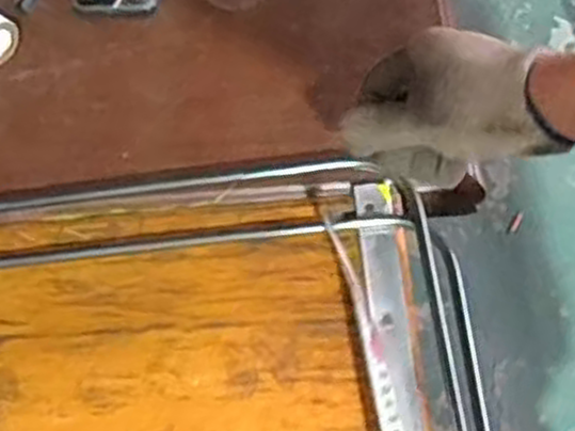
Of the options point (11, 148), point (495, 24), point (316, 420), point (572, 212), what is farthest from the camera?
point (495, 24)

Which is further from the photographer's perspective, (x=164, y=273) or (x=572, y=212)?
(x=572, y=212)

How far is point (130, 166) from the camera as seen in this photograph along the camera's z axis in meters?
0.71

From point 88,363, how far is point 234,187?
17.8 centimetres

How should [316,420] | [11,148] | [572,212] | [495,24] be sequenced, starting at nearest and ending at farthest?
1. [316,420]
2. [11,148]
3. [572,212]
4. [495,24]

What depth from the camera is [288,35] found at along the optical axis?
30.46 inches

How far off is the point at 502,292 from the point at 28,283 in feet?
3.15

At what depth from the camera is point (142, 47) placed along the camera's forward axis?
0.77m

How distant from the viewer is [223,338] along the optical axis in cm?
64.4

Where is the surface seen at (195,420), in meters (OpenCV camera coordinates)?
(-0.066, 0.150, 0.616)

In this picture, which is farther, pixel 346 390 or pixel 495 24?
pixel 495 24

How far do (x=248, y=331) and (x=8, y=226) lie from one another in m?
0.21

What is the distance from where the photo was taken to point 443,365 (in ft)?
2.04

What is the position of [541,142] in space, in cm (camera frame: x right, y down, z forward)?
(15.3, -4.4, 50.7)

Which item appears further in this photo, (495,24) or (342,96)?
(495,24)

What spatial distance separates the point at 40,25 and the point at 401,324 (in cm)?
41.1

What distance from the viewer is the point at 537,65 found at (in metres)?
0.48

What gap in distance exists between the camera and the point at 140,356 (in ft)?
2.10

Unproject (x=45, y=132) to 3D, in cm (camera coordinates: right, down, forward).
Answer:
(-19.8, -6.7, 72.1)

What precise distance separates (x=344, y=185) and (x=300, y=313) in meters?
0.11

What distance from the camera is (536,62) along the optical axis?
0.49 meters

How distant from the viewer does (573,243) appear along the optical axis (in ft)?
4.76

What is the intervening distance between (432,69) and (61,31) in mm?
372
